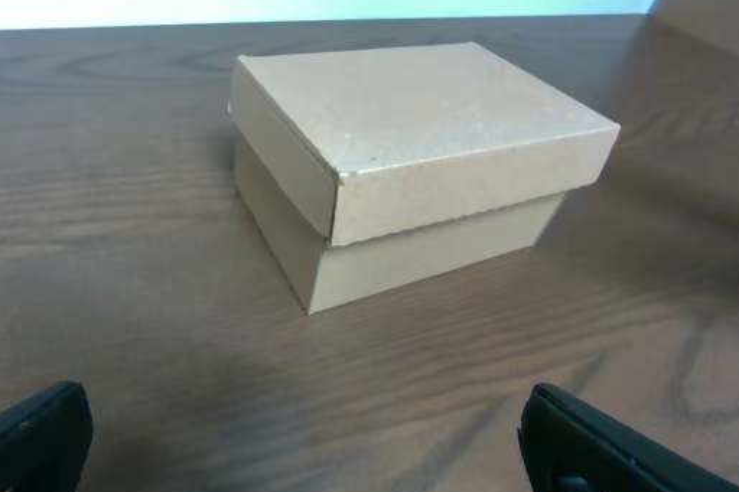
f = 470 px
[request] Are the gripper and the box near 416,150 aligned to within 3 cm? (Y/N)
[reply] N
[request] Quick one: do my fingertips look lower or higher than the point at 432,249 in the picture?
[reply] lower
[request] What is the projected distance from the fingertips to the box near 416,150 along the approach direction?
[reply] 15.3 cm
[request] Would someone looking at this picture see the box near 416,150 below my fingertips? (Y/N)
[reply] N
